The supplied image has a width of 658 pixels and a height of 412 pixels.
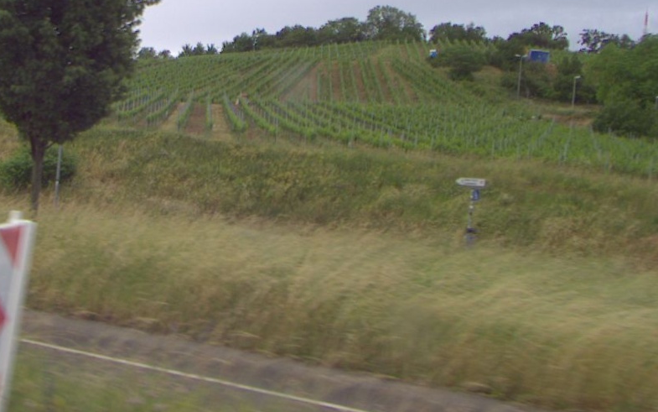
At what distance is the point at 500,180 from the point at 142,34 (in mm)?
22299

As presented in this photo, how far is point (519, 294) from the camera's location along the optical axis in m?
12.0

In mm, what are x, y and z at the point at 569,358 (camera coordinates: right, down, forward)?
(2429, 1540, 9464)

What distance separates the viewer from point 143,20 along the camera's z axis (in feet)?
51.3

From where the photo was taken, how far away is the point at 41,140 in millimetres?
15168

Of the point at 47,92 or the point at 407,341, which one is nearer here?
the point at 407,341

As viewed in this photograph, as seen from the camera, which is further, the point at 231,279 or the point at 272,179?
the point at 272,179

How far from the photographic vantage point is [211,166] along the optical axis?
38.5 meters

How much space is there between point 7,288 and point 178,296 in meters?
6.53

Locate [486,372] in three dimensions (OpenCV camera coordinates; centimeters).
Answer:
(160, 171, 942)

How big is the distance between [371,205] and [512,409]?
25537 millimetres

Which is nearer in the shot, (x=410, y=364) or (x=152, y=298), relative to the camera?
(x=410, y=364)

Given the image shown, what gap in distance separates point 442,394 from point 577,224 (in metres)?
24.5

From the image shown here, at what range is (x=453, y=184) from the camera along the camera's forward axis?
3569 centimetres

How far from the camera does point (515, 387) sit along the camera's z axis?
30.3ft

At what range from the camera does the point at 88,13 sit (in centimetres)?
1437

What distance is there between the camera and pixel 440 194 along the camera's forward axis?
34932mm

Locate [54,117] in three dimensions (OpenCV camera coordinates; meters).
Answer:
(-5.11, -1.60, 14.88)

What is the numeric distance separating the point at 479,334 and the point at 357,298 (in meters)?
1.53

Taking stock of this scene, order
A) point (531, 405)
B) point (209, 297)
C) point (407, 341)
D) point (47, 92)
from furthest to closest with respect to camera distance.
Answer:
point (47, 92) > point (209, 297) > point (407, 341) > point (531, 405)

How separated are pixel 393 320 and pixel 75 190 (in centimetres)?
2371

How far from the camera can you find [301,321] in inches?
398

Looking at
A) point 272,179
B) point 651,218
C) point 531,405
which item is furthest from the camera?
point 272,179
